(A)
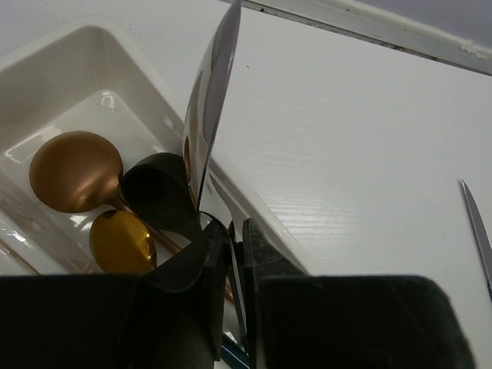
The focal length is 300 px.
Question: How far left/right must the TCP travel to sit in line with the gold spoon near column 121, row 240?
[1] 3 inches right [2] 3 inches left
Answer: [2] 3 inches left

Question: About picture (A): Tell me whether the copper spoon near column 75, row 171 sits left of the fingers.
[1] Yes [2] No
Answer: [1] Yes

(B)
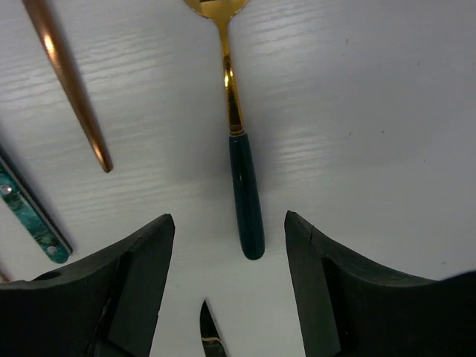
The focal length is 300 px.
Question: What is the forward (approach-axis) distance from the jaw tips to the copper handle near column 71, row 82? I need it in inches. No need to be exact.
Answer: 2 inches.

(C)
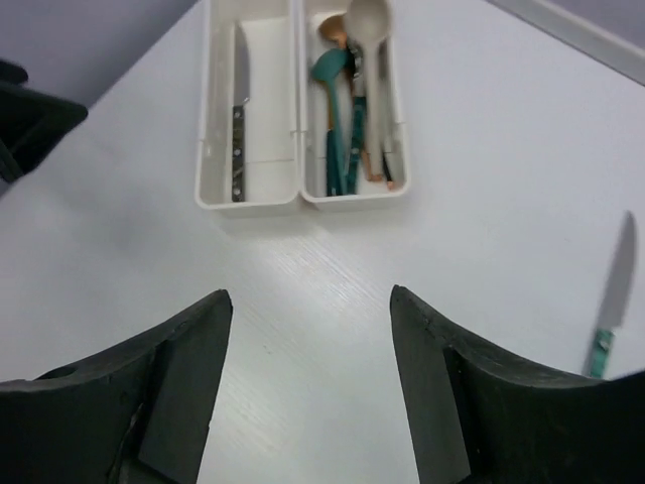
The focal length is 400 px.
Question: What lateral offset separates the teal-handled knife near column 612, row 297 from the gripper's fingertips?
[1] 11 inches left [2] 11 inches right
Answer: [2] 11 inches right

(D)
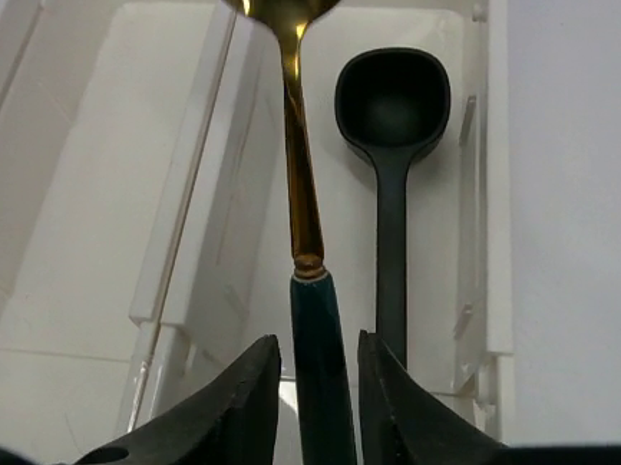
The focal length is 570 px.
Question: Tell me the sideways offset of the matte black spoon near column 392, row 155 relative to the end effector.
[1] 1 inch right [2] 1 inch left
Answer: [1] 1 inch right

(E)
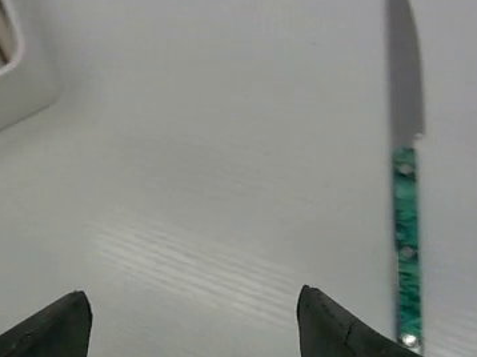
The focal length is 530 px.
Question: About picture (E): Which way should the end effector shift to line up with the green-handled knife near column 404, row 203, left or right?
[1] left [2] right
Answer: [2] right

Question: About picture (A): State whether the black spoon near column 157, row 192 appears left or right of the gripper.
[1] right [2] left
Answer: [2] left

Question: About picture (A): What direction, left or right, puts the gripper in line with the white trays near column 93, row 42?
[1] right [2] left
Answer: [2] left

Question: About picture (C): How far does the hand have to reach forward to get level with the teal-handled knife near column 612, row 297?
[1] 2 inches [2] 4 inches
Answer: [2] 4 inches

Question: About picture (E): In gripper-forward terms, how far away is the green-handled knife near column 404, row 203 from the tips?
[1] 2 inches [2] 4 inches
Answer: [2] 4 inches

